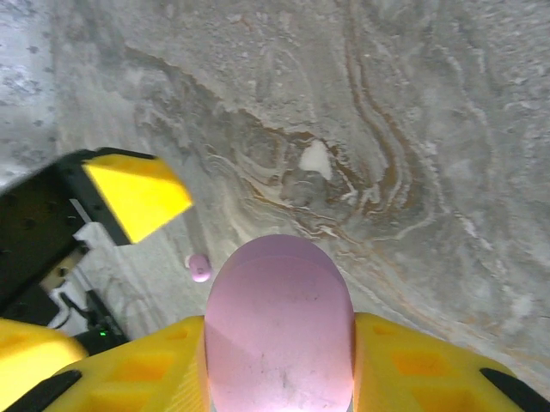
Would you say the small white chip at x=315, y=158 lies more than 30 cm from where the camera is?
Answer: no
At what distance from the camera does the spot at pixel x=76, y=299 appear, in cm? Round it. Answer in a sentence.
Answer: I'd estimate 56 cm.
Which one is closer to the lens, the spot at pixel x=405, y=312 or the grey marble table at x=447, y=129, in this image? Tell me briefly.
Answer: The grey marble table at x=447, y=129, I think.
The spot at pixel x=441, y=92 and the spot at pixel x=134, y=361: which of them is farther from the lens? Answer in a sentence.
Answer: The spot at pixel x=441, y=92 is deeper.
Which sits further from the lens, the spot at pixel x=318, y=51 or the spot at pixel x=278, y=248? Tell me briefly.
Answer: the spot at pixel x=318, y=51
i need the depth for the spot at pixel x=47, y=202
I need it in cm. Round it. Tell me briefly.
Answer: Roughly 19 cm from the viewpoint.
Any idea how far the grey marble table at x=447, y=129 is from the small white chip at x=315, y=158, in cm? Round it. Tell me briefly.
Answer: 6 cm or so.
